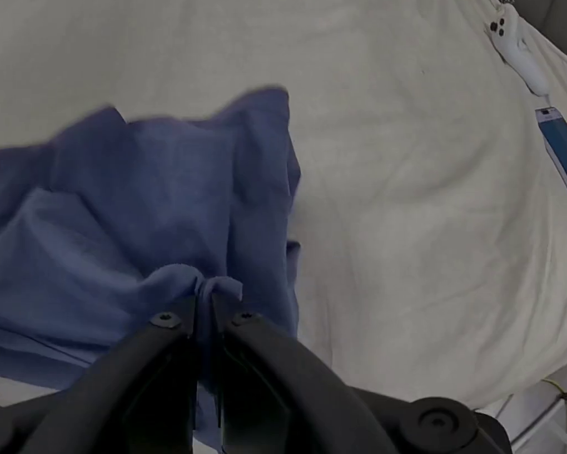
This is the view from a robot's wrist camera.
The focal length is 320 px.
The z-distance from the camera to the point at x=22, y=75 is 23.3 cm.
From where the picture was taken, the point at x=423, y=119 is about 25.8 cm away.
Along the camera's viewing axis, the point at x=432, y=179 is 23.1 cm out.
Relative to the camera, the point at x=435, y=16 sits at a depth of 33.4 cm.
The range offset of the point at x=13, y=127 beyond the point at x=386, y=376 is 3.3 cm.
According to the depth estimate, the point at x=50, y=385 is 13.5 cm from the camera.
